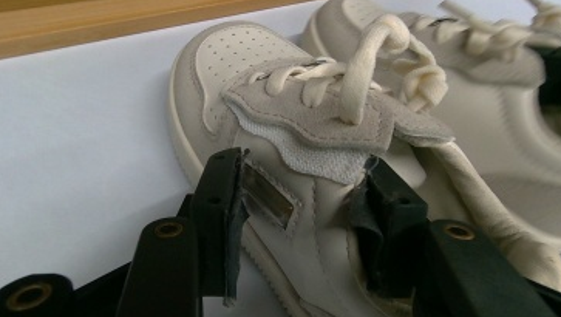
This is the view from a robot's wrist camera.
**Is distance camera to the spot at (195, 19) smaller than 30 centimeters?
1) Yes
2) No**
1) Yes

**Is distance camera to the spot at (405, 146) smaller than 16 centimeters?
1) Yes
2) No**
1) Yes

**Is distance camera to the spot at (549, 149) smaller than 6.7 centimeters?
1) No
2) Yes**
1) No

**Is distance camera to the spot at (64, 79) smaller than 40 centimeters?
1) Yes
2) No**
1) Yes

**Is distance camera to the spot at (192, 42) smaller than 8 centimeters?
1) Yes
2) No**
2) No

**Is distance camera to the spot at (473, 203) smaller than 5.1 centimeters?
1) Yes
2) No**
2) No

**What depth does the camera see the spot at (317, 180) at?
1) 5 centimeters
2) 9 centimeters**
2) 9 centimeters

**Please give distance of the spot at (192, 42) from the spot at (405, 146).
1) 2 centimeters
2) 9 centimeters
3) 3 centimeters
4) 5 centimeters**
2) 9 centimeters

